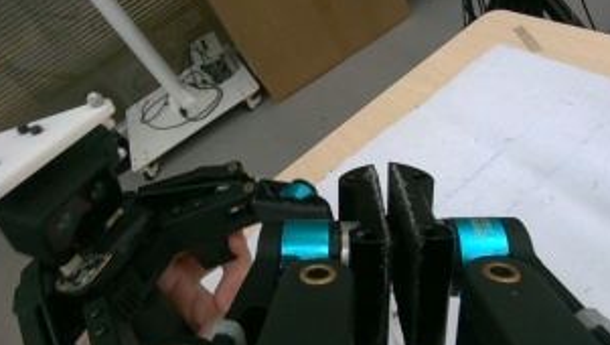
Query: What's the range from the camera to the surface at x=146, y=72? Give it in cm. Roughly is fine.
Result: 238 centimeters
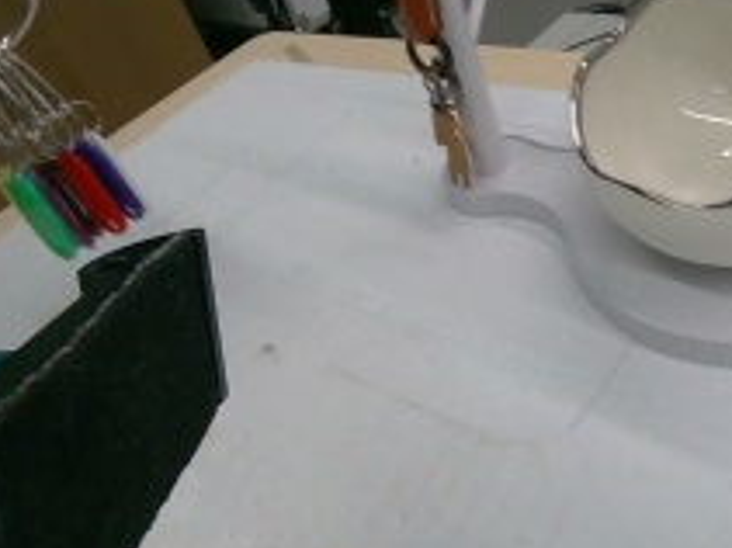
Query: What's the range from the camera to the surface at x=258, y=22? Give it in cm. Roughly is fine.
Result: 228 centimeters
